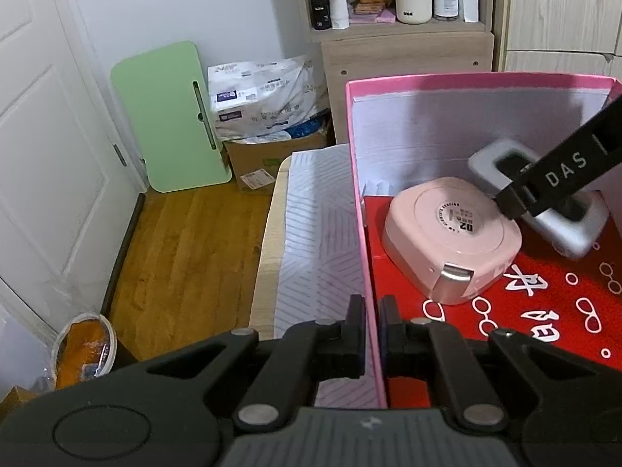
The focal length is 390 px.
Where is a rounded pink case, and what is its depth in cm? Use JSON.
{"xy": [447, 235], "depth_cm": 22.0}
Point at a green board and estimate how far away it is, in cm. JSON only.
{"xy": [161, 84], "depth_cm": 122.0}
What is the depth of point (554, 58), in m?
0.947
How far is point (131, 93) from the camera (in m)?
1.218
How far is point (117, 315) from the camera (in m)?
1.085
